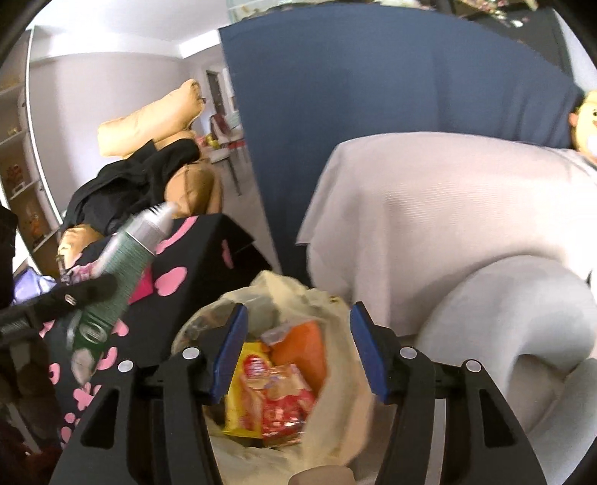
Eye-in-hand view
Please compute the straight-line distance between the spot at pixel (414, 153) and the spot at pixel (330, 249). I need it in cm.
14.3cm
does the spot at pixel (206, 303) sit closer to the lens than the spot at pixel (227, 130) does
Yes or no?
Yes
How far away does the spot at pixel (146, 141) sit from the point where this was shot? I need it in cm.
91.0cm
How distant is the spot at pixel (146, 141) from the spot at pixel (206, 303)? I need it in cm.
101.9cm
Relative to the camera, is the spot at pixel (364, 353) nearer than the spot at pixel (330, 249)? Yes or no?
Yes
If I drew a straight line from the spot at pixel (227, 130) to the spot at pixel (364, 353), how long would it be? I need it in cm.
369.8cm
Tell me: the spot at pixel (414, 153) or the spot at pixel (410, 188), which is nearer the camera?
The spot at pixel (410, 188)
